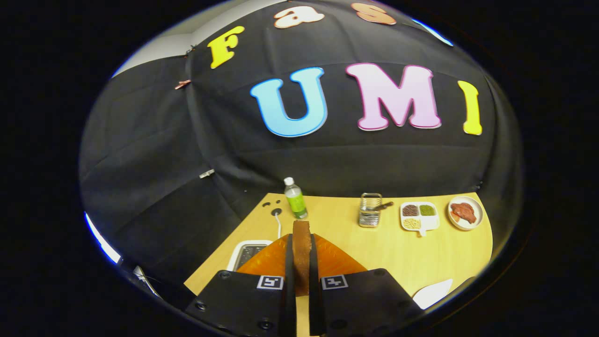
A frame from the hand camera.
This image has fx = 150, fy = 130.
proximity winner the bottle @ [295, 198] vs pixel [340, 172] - the bottle @ [295, 198]
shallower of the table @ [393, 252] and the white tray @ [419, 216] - the table
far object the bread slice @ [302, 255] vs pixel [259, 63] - pixel [259, 63]
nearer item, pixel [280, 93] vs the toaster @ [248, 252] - the toaster @ [248, 252]
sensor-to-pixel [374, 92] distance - 42.0 centimetres
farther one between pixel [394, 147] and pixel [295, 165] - pixel [295, 165]
